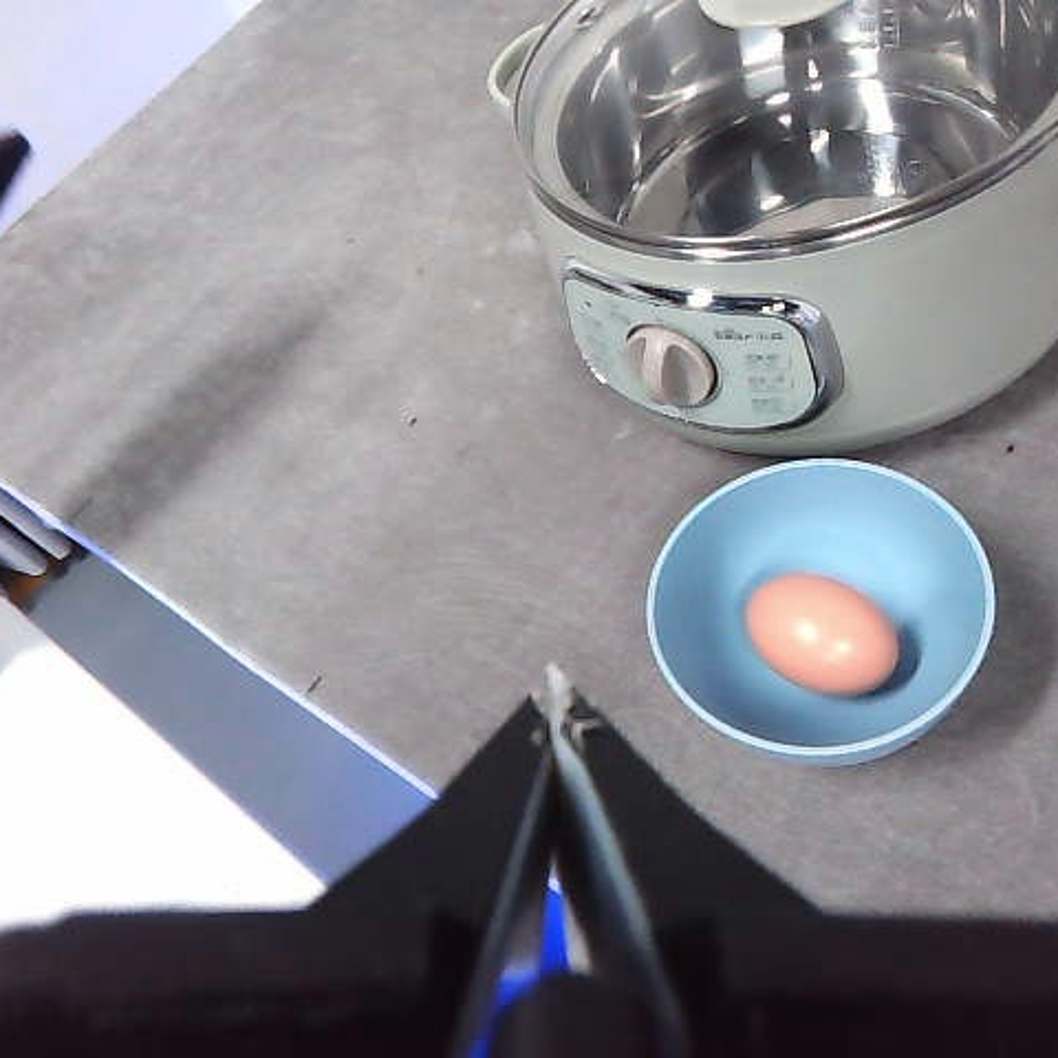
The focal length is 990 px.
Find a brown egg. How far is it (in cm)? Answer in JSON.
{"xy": [825, 631], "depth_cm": 36.6}
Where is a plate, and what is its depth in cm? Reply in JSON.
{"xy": [717, 554], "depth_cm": 40.1}
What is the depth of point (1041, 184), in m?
0.343
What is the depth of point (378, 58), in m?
0.779
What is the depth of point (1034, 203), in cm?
34.7
